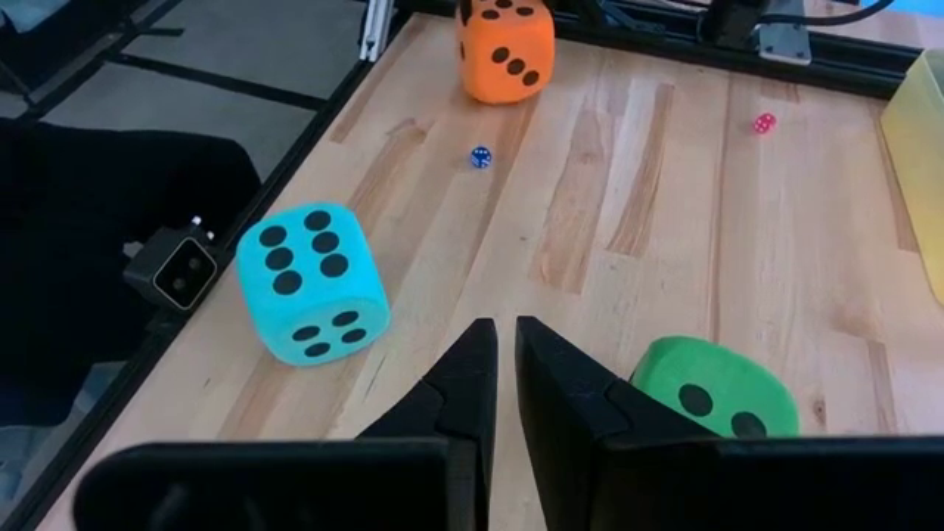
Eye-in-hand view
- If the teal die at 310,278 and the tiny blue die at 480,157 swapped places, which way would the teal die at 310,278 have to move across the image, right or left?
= right
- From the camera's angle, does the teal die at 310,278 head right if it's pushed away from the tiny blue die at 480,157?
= no
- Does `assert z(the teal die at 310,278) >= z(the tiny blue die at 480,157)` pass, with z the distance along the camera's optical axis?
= no
